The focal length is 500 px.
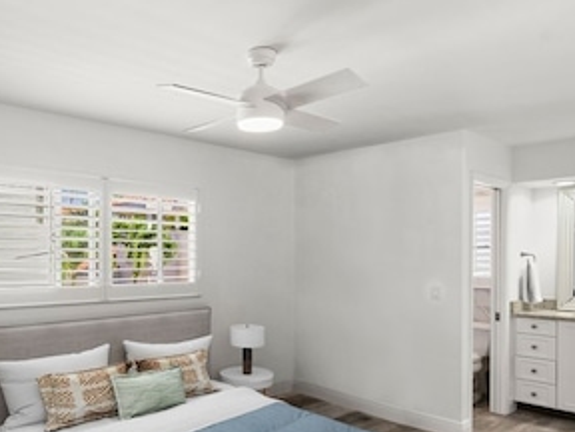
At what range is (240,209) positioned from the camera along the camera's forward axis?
519cm

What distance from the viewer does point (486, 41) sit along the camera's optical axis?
113 inches

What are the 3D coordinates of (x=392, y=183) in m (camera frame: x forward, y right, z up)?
(5.04, 0.92, 0.29)

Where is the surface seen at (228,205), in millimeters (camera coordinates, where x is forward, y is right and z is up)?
(5059, -634, 99)

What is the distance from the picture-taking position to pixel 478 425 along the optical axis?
4.88 metres

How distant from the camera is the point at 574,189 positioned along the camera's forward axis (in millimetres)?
5697

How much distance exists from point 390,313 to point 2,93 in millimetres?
3808

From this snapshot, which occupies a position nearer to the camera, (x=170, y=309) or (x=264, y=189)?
(x=170, y=309)

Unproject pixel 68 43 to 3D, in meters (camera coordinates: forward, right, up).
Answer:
(2.52, -1.15, 0.89)

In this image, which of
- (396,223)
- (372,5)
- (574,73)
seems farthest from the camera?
(396,223)

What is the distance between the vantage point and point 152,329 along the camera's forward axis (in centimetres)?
406

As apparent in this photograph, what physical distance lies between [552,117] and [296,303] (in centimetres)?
289

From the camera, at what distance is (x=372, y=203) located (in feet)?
16.9

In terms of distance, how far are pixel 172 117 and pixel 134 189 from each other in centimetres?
74

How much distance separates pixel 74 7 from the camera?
7.13 feet

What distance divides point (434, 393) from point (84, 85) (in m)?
3.81

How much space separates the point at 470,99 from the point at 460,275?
149 cm

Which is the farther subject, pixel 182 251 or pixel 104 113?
pixel 182 251

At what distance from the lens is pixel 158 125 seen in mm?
4160

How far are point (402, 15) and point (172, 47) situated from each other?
112 cm

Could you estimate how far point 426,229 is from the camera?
4.77 meters

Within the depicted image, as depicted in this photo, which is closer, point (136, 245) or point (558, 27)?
point (558, 27)

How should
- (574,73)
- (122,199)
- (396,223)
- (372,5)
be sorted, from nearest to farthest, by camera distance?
(372,5), (574,73), (122,199), (396,223)
